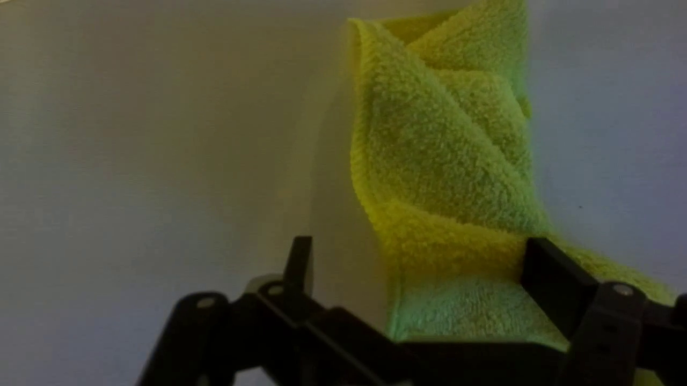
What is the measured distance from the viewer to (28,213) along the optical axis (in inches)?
8.41

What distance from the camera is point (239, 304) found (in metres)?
0.116

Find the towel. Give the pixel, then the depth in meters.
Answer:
(439,139), 0.153 meters

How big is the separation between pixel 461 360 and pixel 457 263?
67 millimetres

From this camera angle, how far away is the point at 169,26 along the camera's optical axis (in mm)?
190

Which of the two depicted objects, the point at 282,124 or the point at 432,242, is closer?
the point at 432,242

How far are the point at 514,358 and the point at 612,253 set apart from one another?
0.131m

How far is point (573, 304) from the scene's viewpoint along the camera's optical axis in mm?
127

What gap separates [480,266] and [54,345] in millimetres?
234

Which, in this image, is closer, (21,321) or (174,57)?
(174,57)

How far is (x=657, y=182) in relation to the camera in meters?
0.180

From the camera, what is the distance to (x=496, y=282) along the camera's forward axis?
0.521 feet

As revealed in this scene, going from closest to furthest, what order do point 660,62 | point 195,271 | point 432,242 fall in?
1. point 432,242
2. point 660,62
3. point 195,271

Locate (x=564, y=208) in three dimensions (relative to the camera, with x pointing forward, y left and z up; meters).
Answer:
(0.186, -0.104, -0.006)

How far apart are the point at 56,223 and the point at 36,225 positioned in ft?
0.039

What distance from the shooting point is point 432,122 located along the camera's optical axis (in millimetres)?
152

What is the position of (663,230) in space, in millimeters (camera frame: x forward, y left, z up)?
(183, -148, -17)

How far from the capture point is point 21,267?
218mm
